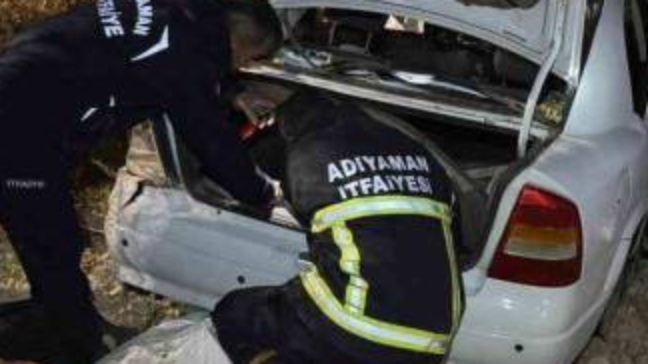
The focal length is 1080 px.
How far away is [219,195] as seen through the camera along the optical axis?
3.40m

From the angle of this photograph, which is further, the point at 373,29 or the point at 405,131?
the point at 373,29

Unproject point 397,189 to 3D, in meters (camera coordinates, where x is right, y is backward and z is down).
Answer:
(0.17, -2.55, 0.02)

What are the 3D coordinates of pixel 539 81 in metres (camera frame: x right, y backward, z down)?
(0.64, -3.19, -0.30)

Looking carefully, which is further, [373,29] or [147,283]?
[373,29]

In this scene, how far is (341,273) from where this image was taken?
260cm

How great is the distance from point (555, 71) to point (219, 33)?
1067 millimetres

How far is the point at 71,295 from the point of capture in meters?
3.45

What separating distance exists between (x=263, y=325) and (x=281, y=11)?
166cm

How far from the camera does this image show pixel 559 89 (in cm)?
369

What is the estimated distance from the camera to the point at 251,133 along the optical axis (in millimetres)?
3700

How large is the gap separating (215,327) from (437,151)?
84 cm

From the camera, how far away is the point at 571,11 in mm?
3396

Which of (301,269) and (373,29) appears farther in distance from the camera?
(373,29)

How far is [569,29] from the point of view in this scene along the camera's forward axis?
3.39 meters

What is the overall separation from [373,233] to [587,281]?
2.83ft

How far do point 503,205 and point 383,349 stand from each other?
616 millimetres

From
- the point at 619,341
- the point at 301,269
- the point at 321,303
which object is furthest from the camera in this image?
the point at 619,341

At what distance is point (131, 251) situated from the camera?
3.48m

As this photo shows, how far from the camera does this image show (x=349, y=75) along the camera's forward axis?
359 centimetres

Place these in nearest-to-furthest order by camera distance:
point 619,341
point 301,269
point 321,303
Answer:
point 321,303 < point 301,269 < point 619,341

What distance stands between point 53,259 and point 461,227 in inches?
48.5

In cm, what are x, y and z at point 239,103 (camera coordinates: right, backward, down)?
(-28, -361, -26)
